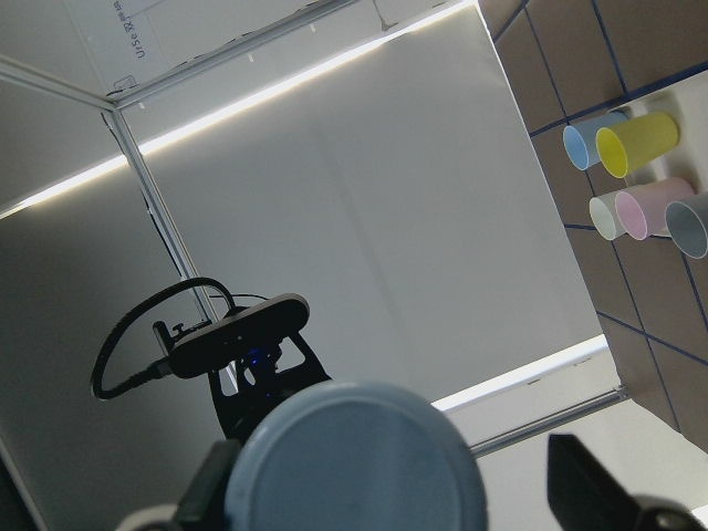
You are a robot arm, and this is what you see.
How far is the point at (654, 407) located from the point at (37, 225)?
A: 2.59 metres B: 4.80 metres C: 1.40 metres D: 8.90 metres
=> A
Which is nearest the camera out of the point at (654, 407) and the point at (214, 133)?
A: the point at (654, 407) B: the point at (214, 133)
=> A
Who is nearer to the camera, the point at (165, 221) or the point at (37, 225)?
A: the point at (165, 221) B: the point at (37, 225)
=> A
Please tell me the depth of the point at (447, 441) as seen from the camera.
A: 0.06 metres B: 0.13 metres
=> B
